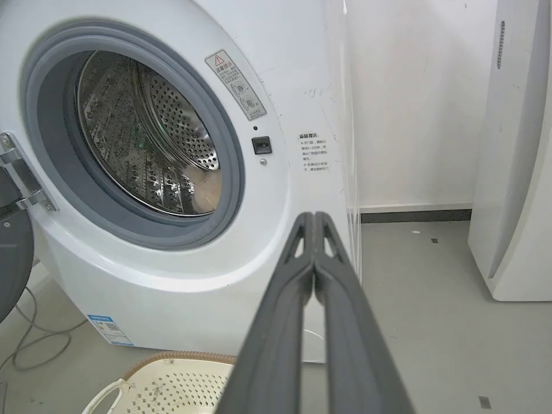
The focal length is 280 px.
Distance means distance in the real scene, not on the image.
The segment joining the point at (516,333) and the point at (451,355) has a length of 14.9 cm.
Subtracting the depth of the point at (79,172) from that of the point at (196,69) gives -18.5 cm.
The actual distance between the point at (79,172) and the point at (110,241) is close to 13.0 cm.
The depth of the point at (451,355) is 53.3 cm.
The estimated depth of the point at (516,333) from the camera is 52.7 cm.
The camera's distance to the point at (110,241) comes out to 54.0 cm.
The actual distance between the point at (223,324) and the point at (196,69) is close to 44.5 cm.
